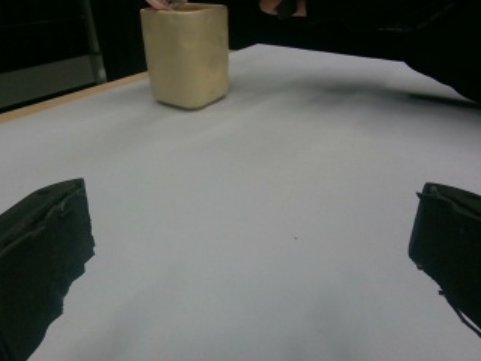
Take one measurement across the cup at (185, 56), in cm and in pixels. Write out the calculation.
Actual size ≈ 10.1 cm
Endpoints: (145, 59), (228, 53)
Size in pixels = √((228 − 145)² + (59 − 53)²) = 83 px
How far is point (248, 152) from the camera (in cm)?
31.3
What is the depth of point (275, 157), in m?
0.30
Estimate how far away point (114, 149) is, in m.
0.33
